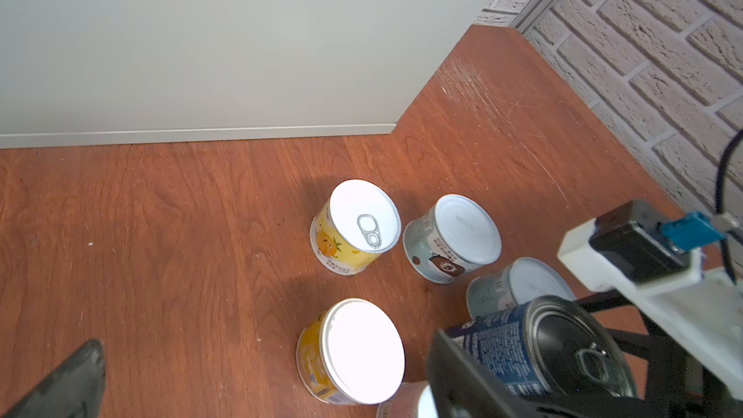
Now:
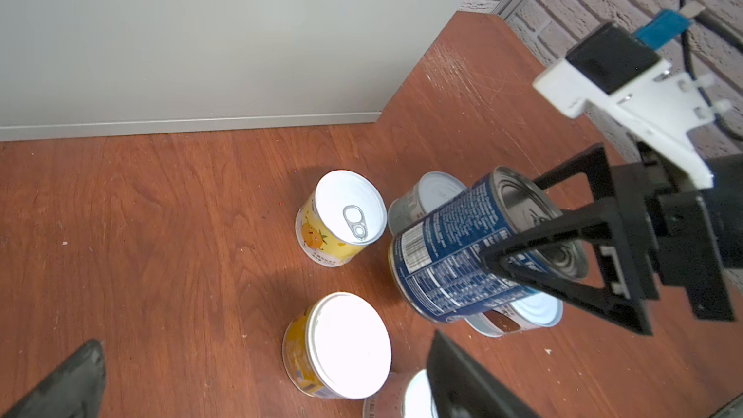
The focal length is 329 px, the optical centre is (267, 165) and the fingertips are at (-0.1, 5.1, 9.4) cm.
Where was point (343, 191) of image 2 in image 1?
[357, 200]
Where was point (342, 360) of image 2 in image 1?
[355, 365]
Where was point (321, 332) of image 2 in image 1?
[335, 336]
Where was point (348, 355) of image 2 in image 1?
[361, 360]
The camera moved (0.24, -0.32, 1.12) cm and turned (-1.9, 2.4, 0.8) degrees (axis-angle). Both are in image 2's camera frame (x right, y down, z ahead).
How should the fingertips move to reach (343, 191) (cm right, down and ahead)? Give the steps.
Match in image 1: (357, 200)
Lens distortion: small
With the camera's turn undone = (357, 200) rotated by (1.9, -2.4, -0.8) degrees = (343, 188)
Shift in y = 188 - 191 = -3 px, too small to triangulate
Estimated depth ≈ 32.9 cm
Right of the camera ≈ 7.5 cm
Down from the camera ≈ 2.4 cm
Offset = (right, down, depth) - fingertips = (7.5, 2.4, 32.9) - (-0.1, 5.1, 9.4) = (7.6, -2.7, 23.5) cm
Between the fingers? no
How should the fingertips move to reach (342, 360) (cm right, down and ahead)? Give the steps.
Match in image 1: (355, 365)
Lens distortion: small
With the camera's turn undone = (355, 365) rotated by (1.9, -2.4, -0.8) degrees = (341, 347)
Shift in y = 347 - 360 = -13 px
Pixels from centre = 347 - 165 = 182 px
Depth = (focal length × move down - pixels from centre × move ahead) / shift = (329 × (-0.32) - 182 × 1.12) / (-13) = (-105.28 - 203.84) / (-13) = -309.12 / (-13) = 23.8 cm
Right of the camera ≈ 5.4 cm
Down from the camera ≈ 13.2 cm
Offset = (right, down, depth) - fingertips = (5.4, 13.2, 23.8) - (-0.1, 5.1, 9.4) = (5.5, 8.1, 14.4) cm
Between the fingers? no
